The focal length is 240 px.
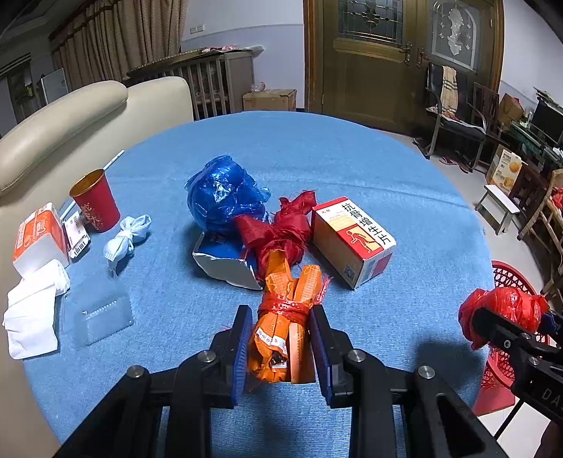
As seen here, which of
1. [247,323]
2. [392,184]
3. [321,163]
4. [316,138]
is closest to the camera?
[247,323]

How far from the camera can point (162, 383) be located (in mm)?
58

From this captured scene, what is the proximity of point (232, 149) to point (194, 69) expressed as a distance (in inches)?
72.34

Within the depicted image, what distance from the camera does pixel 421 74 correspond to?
1773mm

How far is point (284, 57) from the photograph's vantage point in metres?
2.01

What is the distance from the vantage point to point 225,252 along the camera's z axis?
0.21 meters

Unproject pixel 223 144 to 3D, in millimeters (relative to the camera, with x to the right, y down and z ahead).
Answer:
(-128, -190, 493)

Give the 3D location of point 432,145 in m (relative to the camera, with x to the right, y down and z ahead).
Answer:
(1.372, -0.798, 1.744)

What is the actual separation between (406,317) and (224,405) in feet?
0.65

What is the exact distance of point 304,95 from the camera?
7.515ft

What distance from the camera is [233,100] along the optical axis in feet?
6.16

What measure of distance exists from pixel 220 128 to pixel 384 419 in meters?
0.66

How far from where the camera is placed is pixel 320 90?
2.22 m

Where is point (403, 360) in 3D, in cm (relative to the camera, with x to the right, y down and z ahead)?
(10.9, 11.2, 16.3)

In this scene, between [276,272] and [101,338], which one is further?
[101,338]

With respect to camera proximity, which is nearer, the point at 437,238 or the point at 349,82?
the point at 437,238

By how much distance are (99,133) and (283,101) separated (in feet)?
5.96

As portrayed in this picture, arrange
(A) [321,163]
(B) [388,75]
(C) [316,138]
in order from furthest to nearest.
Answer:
(B) [388,75] → (C) [316,138] → (A) [321,163]

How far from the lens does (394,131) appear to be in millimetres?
2335

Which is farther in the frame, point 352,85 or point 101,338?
point 352,85

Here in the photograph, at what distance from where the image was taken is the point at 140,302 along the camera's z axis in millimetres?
212

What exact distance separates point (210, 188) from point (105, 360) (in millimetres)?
201

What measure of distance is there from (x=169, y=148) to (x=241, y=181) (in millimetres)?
430
